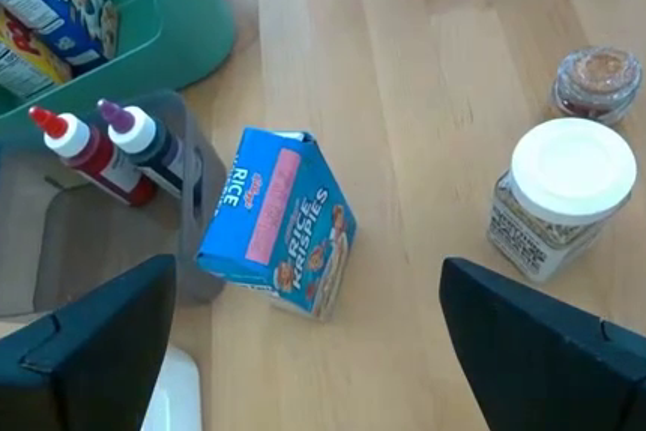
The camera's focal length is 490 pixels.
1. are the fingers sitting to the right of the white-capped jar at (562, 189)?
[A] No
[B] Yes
A
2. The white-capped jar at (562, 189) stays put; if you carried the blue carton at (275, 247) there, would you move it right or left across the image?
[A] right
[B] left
A
